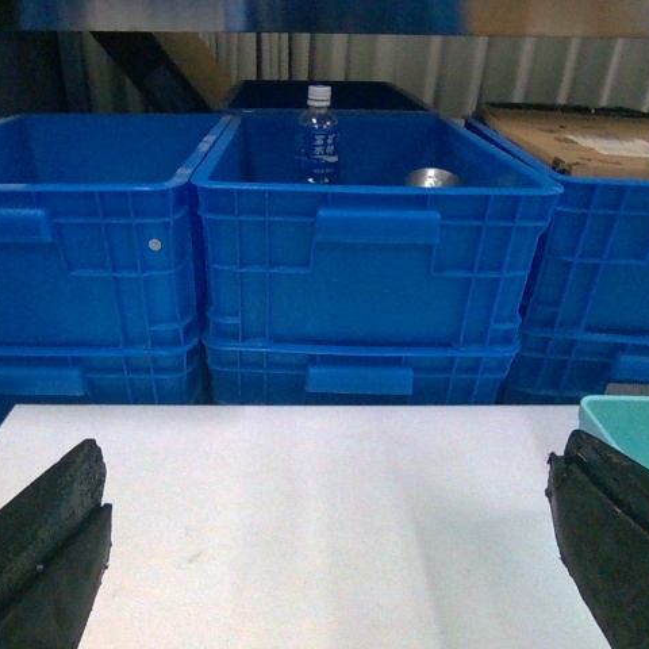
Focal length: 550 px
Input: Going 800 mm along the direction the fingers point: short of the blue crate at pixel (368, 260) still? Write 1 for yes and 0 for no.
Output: 0
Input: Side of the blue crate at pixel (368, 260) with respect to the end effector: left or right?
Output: In the photo, the blue crate at pixel (368, 260) is found to the right of the gripper.
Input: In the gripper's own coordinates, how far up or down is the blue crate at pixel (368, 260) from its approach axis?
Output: The gripper's vertical error to the blue crate at pixel (368, 260), expressed in its own frame, is 119 mm down.
